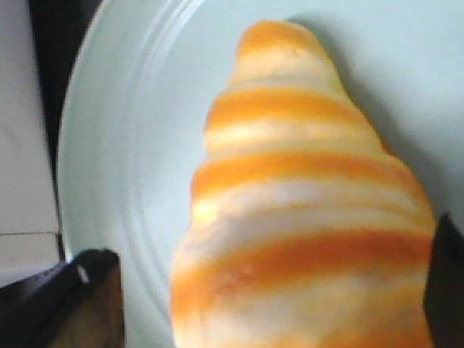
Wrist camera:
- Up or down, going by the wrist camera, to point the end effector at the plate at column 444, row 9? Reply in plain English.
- Up, in the image.
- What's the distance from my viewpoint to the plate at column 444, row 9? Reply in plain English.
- It's roughly 19 cm from the lens.
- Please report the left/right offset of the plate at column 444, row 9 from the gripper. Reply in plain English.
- That's 5 cm right.
